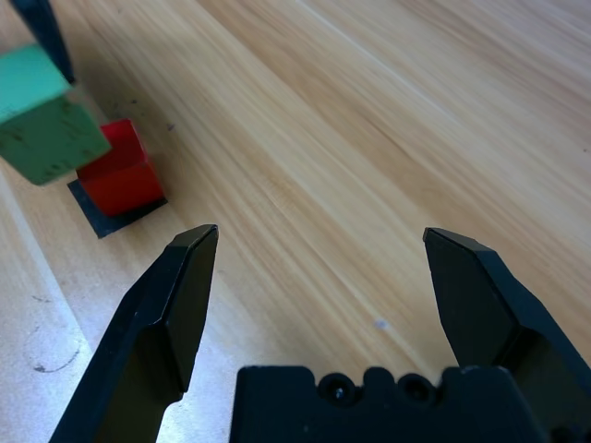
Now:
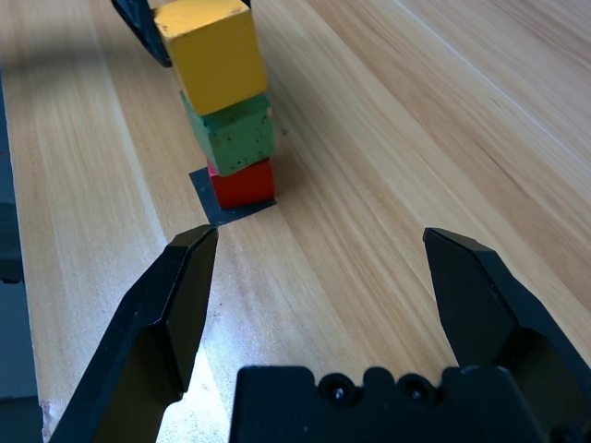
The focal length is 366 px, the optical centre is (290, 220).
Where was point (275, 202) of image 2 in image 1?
[166, 201]
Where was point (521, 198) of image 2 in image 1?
[406, 163]
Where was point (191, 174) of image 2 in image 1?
[69, 185]
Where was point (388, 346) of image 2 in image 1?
[295, 327]
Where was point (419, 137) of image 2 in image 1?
[307, 115]
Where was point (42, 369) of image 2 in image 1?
out of view
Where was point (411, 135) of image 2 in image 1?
[299, 114]
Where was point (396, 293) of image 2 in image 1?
[298, 273]
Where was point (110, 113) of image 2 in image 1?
out of view
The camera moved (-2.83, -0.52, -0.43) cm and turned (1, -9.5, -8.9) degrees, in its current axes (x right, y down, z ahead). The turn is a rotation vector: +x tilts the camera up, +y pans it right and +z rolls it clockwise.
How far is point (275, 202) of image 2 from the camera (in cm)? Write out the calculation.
Same point in image 1: (166, 201)
Lens distortion: small
With the camera's turn undone = (166, 201) rotated by (-1, 9.5, 8.9) degrees = (234, 194)
Shift in x = 234 - 275 = -41 px
Pixels from centre = 234 - 290 = -56 px
Depth = (focal length * move right - pixels from centre * move ahead) / shift = (366 * (-2.83) - (-56) * (-0.43)) / (-41) = (-1035.78 - 24.08) / (-41) = -1059.86 / (-41) = 25.9 cm
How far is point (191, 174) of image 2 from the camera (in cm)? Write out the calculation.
Same point in image 1: (69, 185)
Lens distortion: small
With the camera's turn undone = (69, 185) rotated by (-1, 9.5, 8.9) degrees = (152, 167)
Shift in x = 152 - 191 = -39 px
Pixels from centre = 152 - 290 = -138 px
Depth = (focal length * move right - pixels from centre * move ahead) / shift = (366 * (-2.83) - (-138) * (-0.43)) / (-39) = (-1035.78 - 59.34) / (-39) = -1095.12 / (-39) = 28.1 cm
